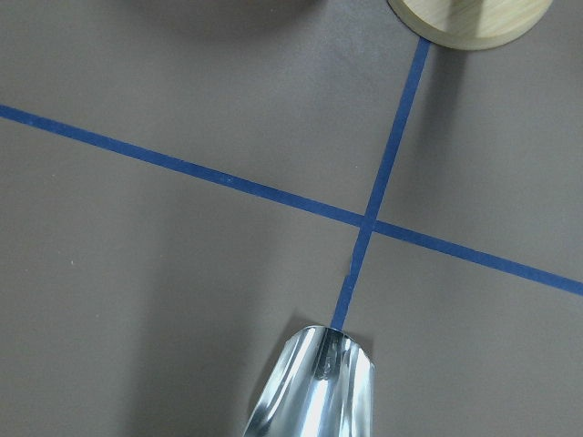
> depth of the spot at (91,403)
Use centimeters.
approximately 33.7 centimeters
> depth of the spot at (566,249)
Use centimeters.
approximately 34.0 centimeters
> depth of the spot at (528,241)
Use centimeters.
approximately 34.0 centimeters
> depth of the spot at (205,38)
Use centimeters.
approximately 34.5 centimeters
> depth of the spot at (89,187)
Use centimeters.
approximately 34.2 centimeters
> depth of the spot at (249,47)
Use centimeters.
approximately 34.5 centimeters
